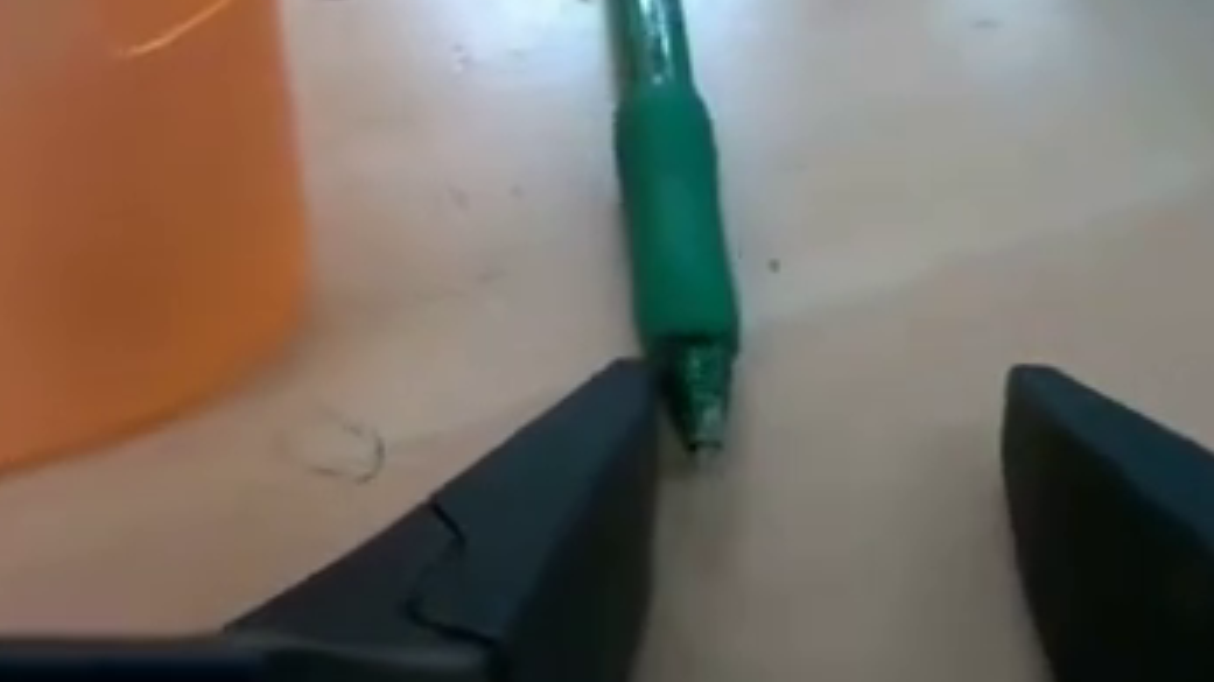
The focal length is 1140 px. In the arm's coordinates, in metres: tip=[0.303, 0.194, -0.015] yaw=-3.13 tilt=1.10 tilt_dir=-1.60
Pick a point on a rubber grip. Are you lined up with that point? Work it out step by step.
Rubber grip: at (662, 145)
Where the gripper would land if it went straight down: (846, 442)
Error right in the picture: about -0.020 m
Error up in the picture: about 0.029 m
Picture right, in the arm's axes = (cos(yaw), sin(yaw)) = (cos(-3.13), sin(-3.13)) = (-1.000, -0.012)
Picture up, in the arm's axes = (-sin(yaw), cos(yaw)) = (0.012, -1.000)
Move = error right * picture right + error up * picture up = -0.020 * (-1.000, -0.012) + 0.029 * (0.012, -1.000) = (0.020, -0.029) m
Target = tip + move = (0.303, 0.194) + (0.020, -0.029) = (0.323, 0.165) m
Length of the move = sqrt(0.020^2 + (-0.029)^2) = 0.035 m
Lined up (within 0.02 m)? 0.035 >= 0.02, so no
